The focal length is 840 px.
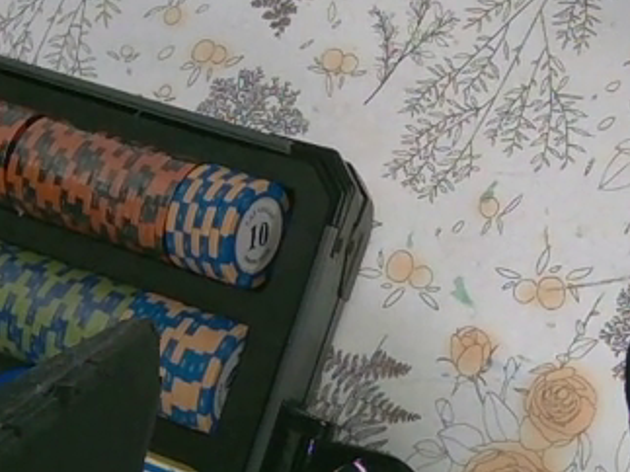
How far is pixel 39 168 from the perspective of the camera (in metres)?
0.312

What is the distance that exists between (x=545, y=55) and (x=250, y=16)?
131 mm

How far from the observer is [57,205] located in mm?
313

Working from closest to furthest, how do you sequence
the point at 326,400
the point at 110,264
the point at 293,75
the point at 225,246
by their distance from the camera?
the point at 225,246 → the point at 110,264 → the point at 326,400 → the point at 293,75

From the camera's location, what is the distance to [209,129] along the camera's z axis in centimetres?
31.5

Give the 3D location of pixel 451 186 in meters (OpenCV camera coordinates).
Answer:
(0.056, -0.020, 0.339)

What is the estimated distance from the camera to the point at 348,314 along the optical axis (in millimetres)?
342

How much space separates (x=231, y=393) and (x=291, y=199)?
72 mm

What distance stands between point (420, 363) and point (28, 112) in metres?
0.180

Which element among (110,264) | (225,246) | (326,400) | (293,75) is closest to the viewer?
(225,246)

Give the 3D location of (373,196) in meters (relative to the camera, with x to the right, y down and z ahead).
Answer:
(0.025, -0.017, 0.347)

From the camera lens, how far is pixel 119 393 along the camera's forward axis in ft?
0.434

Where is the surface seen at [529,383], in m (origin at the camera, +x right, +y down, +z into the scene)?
(0.083, 0.057, 0.317)

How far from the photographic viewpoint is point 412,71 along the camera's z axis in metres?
0.351

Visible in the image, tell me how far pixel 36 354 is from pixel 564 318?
195 millimetres

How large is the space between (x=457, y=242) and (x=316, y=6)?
4.81 inches

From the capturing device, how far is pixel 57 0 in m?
0.406

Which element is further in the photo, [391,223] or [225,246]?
[391,223]

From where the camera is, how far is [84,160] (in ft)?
1.010

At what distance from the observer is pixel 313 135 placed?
359 mm

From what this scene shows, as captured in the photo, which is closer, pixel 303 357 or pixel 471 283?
pixel 303 357

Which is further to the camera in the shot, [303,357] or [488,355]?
[488,355]

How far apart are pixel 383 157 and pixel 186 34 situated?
0.359 ft
